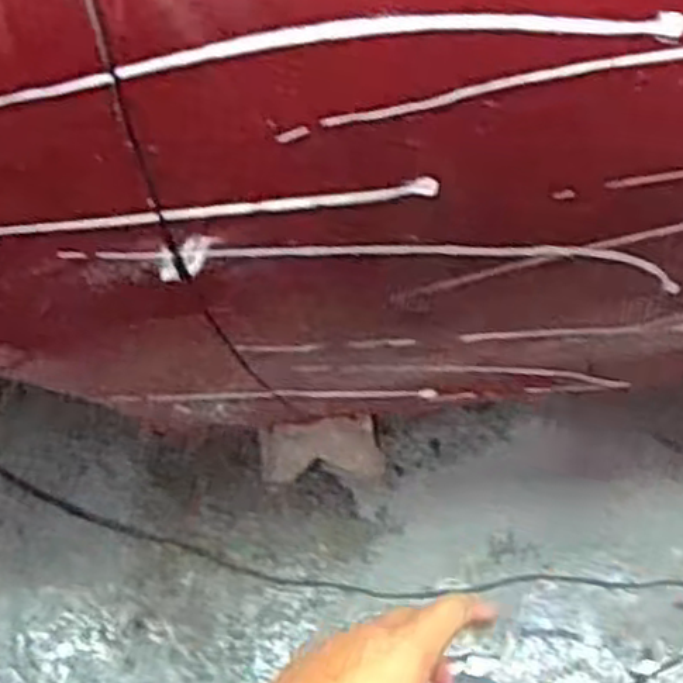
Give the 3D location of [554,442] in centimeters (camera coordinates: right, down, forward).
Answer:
(32.9, 15.8, 147.9)

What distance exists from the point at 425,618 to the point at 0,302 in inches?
40.32

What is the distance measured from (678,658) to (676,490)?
24.4cm

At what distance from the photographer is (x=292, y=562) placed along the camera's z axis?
1.472 m

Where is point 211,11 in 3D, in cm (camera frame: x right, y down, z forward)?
(-6.7, -17.1, 56.1)

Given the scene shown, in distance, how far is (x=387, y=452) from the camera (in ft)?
4.835

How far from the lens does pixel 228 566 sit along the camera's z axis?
4.860ft

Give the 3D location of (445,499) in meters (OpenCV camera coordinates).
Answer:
(0.160, 0.242, 1.465)

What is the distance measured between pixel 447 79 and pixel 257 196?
0.145 meters

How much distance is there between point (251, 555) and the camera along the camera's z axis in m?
1.490

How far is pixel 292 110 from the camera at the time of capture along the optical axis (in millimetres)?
612

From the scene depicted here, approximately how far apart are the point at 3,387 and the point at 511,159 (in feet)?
3.231

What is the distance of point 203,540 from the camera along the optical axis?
4.943 feet

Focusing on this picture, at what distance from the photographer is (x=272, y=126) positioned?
24.27 inches

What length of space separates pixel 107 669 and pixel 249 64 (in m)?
1.129

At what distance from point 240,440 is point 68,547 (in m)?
0.316

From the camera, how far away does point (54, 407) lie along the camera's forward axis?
145.9cm

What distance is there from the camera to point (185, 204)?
2.180 feet
